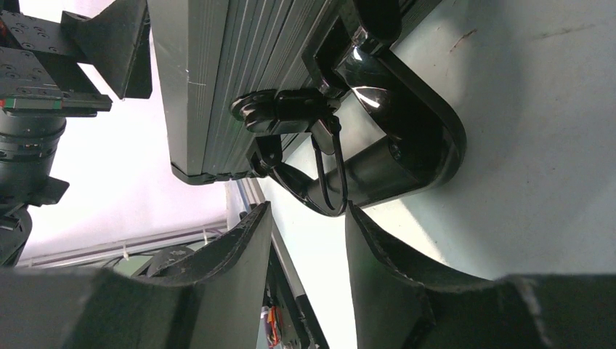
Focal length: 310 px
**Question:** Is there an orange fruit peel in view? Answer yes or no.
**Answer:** No

**Question:** Are the gripper fingertips closer than 3 cm to the glossy black handle near (407, 145)? Answer yes or no.
**Answer:** No

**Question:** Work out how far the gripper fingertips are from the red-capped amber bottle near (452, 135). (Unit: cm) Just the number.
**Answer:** Red-capped amber bottle not found

